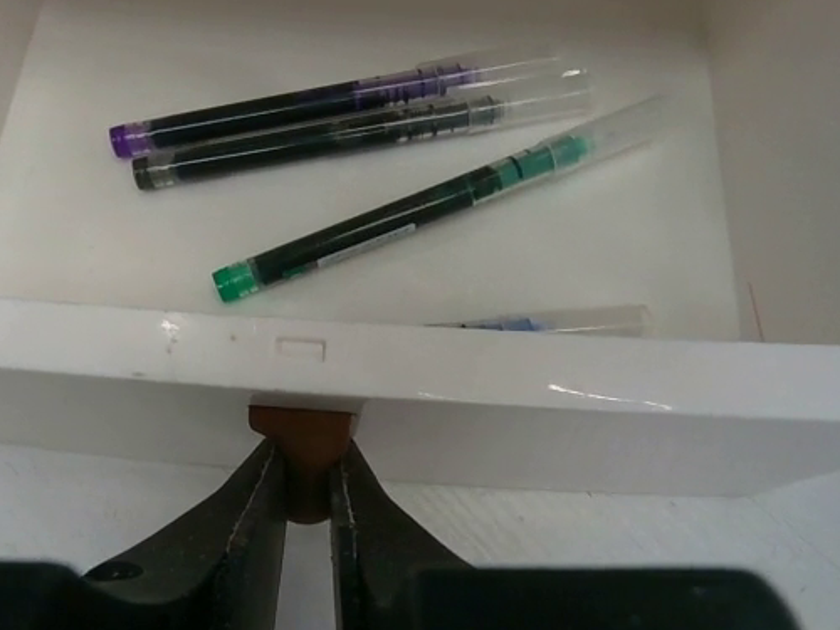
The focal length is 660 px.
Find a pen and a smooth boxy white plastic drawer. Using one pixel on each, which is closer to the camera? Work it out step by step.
Pen: pixel (632, 126), depth ≈ 20.9 cm
Smooth boxy white plastic drawer: pixel (103, 355), depth ≈ 11.9 cm
Comparison: 11.9 < 20.9
Closer to the camera: smooth boxy white plastic drawer
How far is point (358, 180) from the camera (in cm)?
20.8
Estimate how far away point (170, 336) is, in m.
0.120
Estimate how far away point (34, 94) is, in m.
0.220
